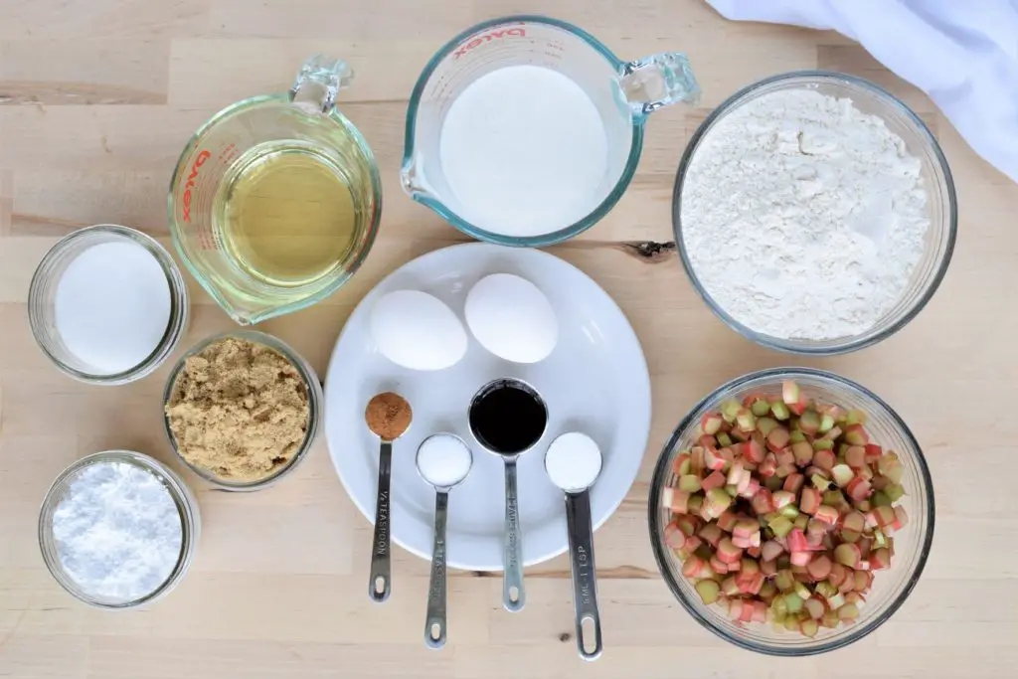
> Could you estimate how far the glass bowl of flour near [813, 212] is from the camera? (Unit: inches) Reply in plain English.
Estimated at 22.0 inches.
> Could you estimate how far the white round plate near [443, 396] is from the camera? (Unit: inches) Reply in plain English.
Estimated at 24.3 inches.
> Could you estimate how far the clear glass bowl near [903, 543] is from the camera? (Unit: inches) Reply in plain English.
Estimated at 23.6 inches.
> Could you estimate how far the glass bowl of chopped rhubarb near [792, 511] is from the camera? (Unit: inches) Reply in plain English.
Estimated at 22.1 inches.
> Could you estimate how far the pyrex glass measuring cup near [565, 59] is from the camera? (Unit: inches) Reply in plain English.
Estimated at 22.4 inches.
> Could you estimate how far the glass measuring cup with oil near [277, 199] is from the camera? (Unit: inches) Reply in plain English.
Estimated at 24.1 inches.
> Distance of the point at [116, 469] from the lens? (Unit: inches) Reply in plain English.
Estimated at 23.8 inches.
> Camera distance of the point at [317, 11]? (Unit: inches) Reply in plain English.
The depth is 24.5 inches.
